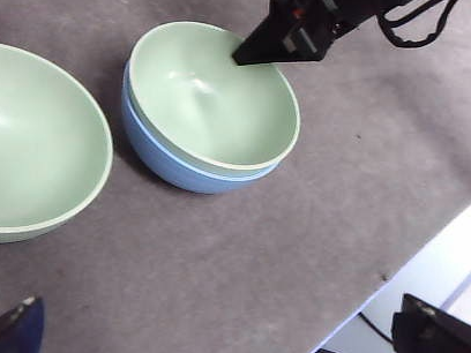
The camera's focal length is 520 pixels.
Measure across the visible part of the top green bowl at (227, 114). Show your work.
Physical size ≈ 13.9 cm
Opposite edges: (136, 44), (291, 148)
Size in the image = √((291 - 136)² + (148 - 44)²) = 187 px
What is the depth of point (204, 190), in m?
0.390
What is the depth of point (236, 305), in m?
0.390
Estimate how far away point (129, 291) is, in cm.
35.9
